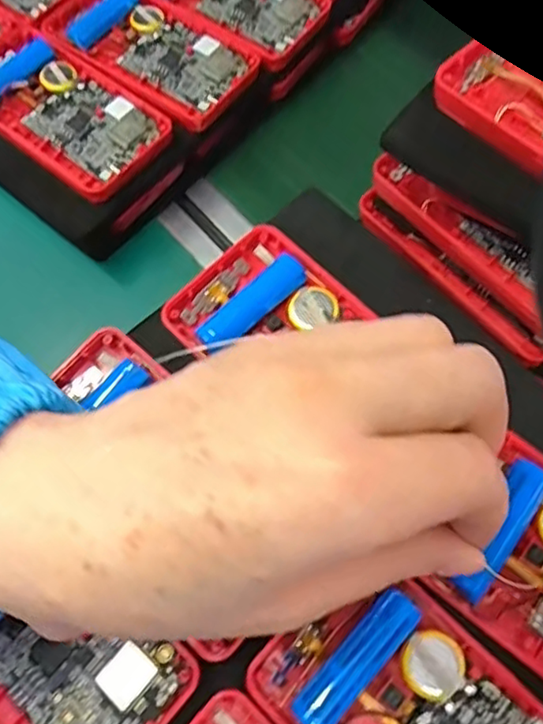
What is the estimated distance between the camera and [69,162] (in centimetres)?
33.1

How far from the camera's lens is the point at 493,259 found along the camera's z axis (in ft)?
0.91

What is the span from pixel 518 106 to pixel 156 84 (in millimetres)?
202

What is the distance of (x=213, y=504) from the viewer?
0.13 meters

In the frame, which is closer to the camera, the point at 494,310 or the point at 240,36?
the point at 494,310

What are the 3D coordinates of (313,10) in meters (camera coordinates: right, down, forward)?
(0.025, -0.212, 0.371)

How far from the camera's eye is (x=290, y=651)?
0.698ft

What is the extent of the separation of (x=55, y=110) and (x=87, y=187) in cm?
6.0

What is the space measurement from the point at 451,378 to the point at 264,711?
13.1 cm

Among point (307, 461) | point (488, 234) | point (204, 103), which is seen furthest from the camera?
point (204, 103)

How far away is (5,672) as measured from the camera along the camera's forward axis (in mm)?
218

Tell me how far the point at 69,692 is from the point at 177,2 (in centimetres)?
36.3

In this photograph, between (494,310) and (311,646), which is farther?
(494,310)

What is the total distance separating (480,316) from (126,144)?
204 mm

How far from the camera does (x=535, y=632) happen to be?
8.36 inches

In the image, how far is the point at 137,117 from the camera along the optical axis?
34.3cm

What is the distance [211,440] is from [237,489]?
0.01m

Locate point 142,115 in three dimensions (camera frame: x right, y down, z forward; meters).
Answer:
(-0.071, -0.136, 0.343)

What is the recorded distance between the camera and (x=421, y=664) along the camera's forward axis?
210mm

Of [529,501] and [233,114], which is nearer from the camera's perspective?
[529,501]

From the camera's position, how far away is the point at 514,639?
0.21m

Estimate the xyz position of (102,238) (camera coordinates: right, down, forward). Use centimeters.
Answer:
(-9.2, -6.8, 34.2)

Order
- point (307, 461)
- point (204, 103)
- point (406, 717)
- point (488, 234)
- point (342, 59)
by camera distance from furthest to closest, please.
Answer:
1. point (342, 59)
2. point (204, 103)
3. point (488, 234)
4. point (406, 717)
5. point (307, 461)
